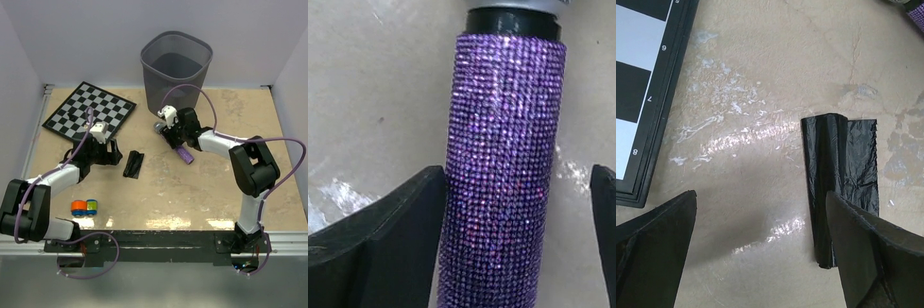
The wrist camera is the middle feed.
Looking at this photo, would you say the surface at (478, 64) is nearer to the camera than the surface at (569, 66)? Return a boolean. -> true
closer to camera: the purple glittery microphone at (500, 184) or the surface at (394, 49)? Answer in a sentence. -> Looking at the purple glittery microphone at (500, 184) and the surface at (394, 49), what sits nearer the lens is the purple glittery microphone at (500, 184).
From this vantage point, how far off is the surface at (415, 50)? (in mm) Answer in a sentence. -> From where the picture was taken, the surface at (415, 50) is about 177mm away.
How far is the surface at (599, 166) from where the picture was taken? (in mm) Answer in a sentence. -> From the viewpoint of this photo, the surface at (599, 166) is 141mm away.
